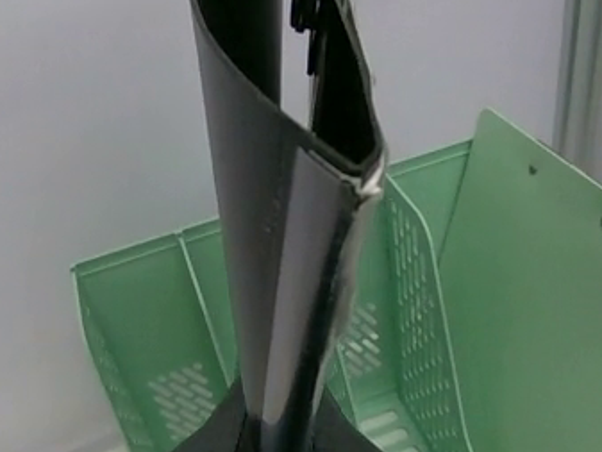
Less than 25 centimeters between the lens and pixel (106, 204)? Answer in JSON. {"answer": false}
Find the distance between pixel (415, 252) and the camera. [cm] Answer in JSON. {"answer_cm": 52.2}
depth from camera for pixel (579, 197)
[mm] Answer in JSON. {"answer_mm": 449}
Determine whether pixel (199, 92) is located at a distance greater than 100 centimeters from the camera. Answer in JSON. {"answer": false}
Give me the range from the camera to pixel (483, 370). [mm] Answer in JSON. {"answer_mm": 553}
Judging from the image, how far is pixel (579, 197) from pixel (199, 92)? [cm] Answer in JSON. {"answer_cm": 31.2}
